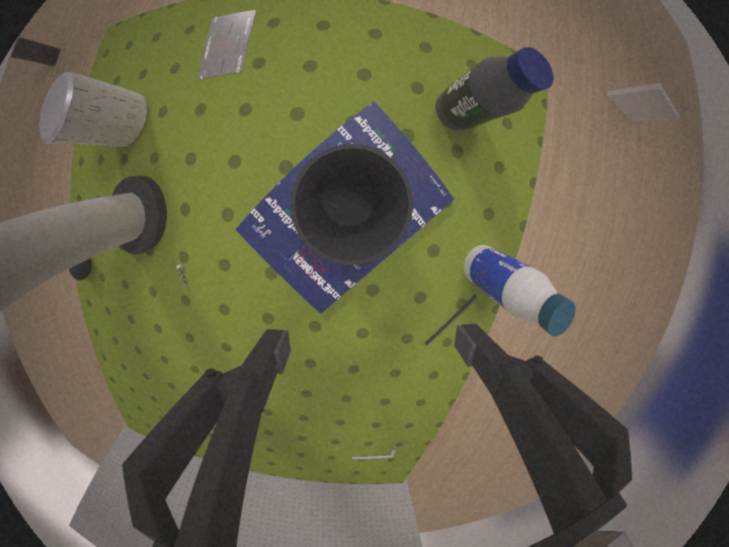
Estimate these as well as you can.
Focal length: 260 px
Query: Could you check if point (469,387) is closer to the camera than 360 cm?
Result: yes
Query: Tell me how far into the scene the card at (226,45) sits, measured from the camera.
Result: 17.2 cm.
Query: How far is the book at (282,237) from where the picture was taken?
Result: 23.7 cm, roughly.
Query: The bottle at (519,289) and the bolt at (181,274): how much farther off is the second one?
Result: By about 6.5 cm.
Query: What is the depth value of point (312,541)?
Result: Somewhere near 27.4 cm.
